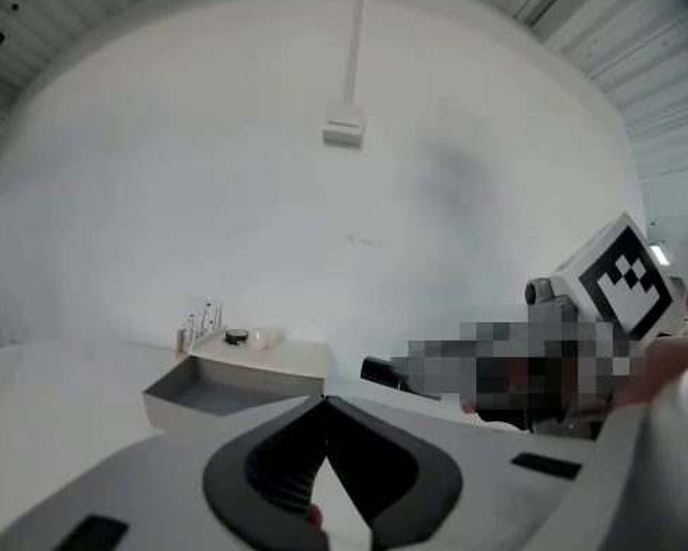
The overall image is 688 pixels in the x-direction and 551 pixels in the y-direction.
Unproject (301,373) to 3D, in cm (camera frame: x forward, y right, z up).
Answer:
(30.9, -6.7, -15.6)

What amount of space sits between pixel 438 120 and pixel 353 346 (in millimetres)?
616

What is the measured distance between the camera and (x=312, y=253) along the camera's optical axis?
44.8cm

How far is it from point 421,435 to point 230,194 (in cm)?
52.7

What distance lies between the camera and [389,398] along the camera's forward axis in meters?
0.397

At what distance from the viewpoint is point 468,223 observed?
19.11 inches

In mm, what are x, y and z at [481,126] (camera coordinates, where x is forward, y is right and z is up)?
(494, 398, 433)

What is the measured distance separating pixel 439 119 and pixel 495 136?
0.188m

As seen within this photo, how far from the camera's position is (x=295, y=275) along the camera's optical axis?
444mm

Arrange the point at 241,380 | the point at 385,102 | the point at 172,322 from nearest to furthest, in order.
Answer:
1. the point at 241,380
2. the point at 172,322
3. the point at 385,102

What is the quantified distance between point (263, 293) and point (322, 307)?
13.2 cm

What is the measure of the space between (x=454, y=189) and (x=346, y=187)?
270 millimetres

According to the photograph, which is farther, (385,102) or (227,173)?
(385,102)

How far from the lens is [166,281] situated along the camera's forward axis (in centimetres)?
41.2

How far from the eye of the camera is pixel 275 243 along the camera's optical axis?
44.0 centimetres

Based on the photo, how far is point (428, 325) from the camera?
472 mm

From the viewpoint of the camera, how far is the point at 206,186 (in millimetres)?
424

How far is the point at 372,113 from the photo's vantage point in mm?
463

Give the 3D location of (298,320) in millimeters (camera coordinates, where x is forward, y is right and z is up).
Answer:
(443, -98, -97)

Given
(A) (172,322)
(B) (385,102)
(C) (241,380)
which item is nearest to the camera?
(C) (241,380)

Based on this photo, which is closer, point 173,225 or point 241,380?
point 241,380

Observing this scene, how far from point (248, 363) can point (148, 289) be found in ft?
1.223

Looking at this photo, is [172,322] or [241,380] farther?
[172,322]
